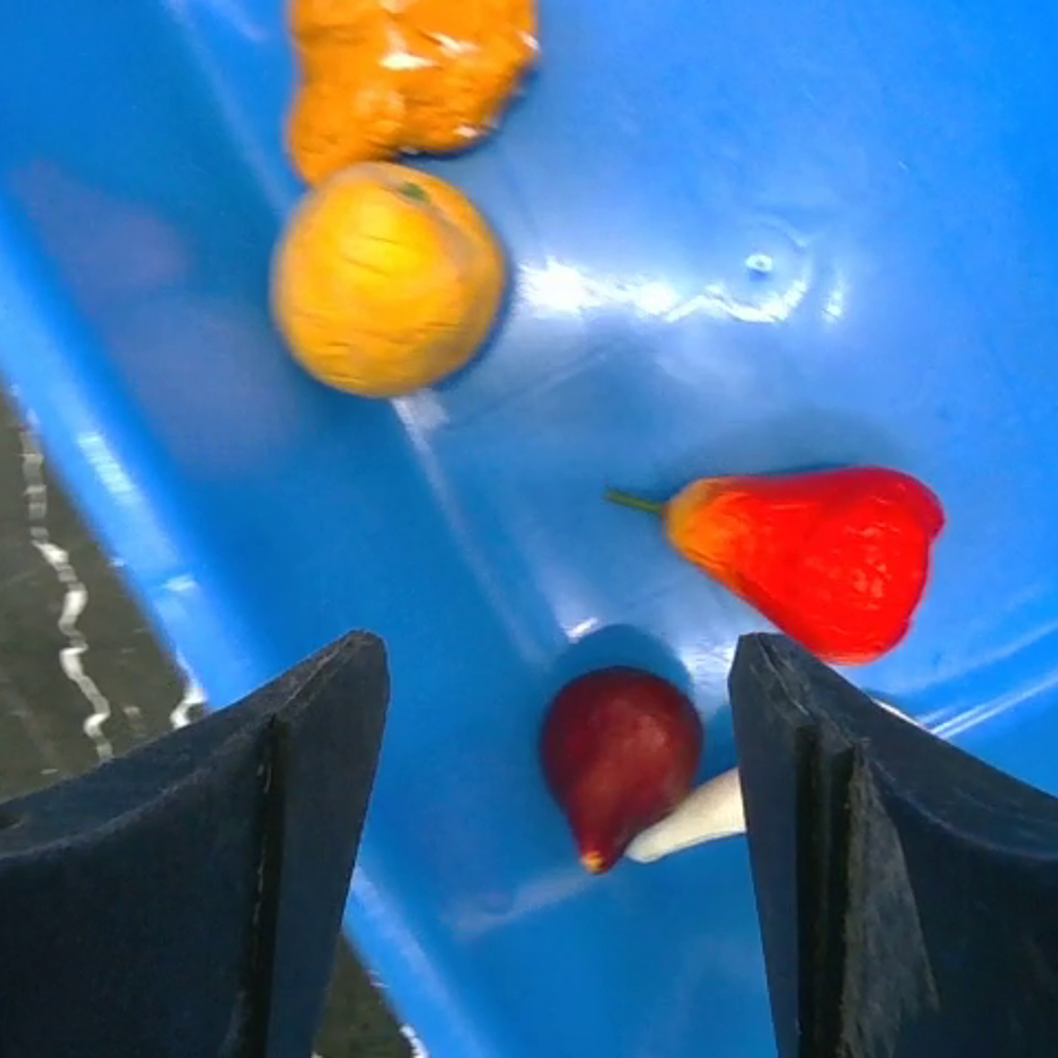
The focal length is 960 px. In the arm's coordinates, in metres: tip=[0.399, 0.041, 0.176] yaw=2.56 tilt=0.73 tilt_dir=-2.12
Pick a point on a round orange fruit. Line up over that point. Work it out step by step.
Round orange fruit: at (391, 258)
Going straight down, the gripper lands at: (587, 521)
Offset right in the image: about -0.045 m
Offset up in the image: about 0.072 m
Image right, in the arm's axes = (cos(yaw), sin(yaw)) = (cos(2.56), sin(2.56)) = (-0.836, 0.549)
Image up, in the arm's axes = (-sin(yaw), cos(yaw)) = (-0.549, -0.836)
Move = offset right * image right + offset up * image up = -0.045 * (-0.836, 0.549) + 0.072 * (-0.549, -0.836) = (-0.002, -0.085) m
Target = tip + move = (0.399, 0.041) + (-0.002, -0.085) = (0.397, -0.044) m
Distance to move = sqrt((-0.002)^2 + (-0.085)^2) = 0.085 m
Lined up before moving (within 0.02 m)? 0.085 >= 0.02, so no
